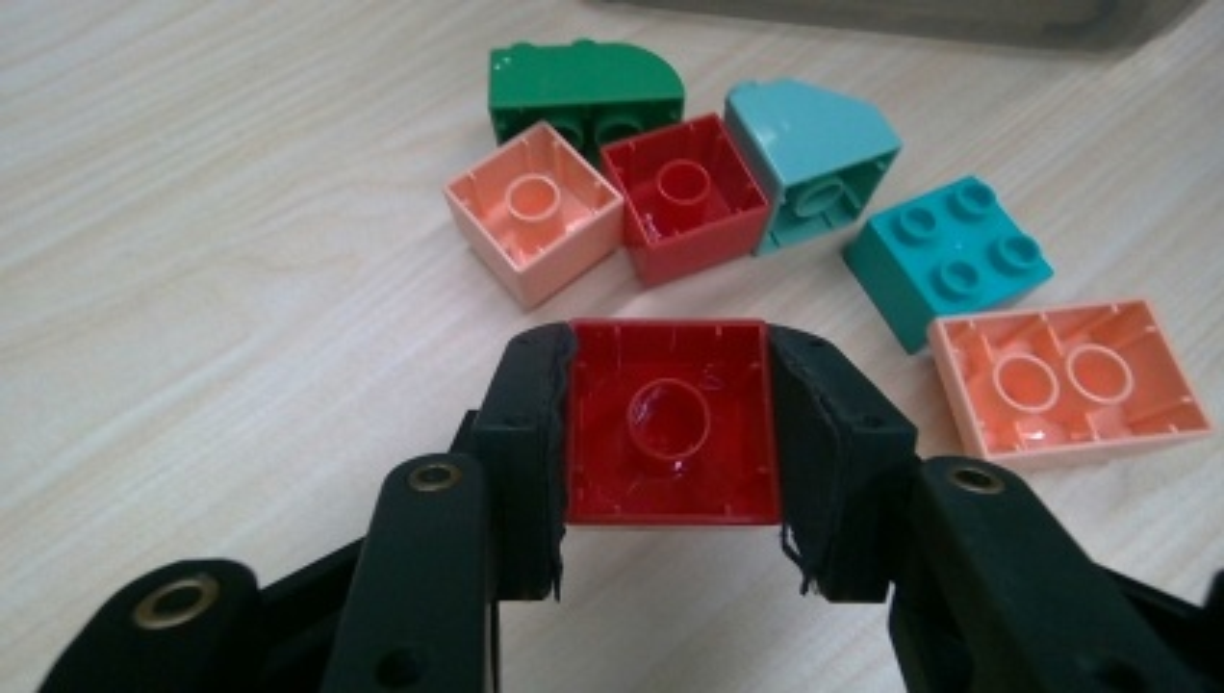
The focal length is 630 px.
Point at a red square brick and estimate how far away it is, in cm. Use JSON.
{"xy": [665, 420], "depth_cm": 10.5}
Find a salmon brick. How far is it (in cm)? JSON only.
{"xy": [532, 215], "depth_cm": 15.7}
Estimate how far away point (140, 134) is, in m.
0.189
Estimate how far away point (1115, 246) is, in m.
0.169
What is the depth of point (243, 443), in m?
0.152
